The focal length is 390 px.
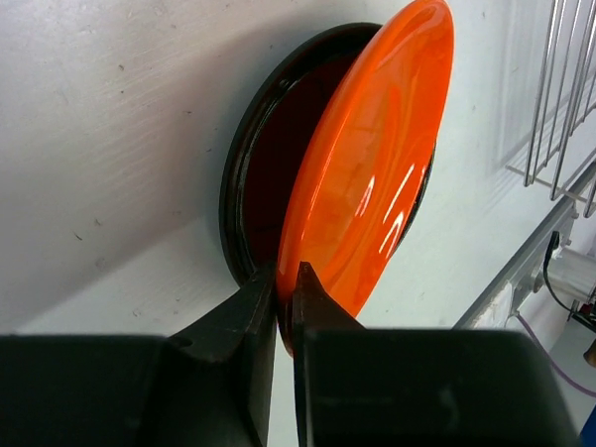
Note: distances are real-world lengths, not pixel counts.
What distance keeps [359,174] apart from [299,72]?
59 millimetres

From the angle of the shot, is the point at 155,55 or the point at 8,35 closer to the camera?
the point at 8,35

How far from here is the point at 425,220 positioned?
0.305 meters

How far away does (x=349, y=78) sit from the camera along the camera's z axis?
0.408ft

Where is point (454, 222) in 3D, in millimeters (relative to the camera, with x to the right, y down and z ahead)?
(140, -1, 344)

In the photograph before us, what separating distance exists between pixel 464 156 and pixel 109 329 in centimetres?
27.6

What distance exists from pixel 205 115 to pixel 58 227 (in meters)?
0.065

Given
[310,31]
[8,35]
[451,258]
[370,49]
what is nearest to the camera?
[8,35]

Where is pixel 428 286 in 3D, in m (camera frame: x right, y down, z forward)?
(0.122, 0.059, 0.359)

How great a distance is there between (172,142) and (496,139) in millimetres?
294

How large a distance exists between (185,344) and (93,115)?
9.0 centimetres

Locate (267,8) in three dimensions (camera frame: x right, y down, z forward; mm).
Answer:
(-12, -83, 149)

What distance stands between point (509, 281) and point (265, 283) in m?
0.495

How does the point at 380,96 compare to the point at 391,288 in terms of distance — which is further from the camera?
the point at 391,288

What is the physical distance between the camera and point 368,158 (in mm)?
190

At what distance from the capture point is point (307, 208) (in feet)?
0.394

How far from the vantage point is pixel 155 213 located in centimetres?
15.1

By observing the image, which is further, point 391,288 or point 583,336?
point 583,336

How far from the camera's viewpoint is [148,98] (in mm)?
133

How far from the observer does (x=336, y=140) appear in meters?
0.121

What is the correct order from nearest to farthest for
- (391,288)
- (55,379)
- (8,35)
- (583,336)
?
(55,379), (8,35), (391,288), (583,336)

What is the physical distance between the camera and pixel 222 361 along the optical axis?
0.187 feet

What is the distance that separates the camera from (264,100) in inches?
5.73
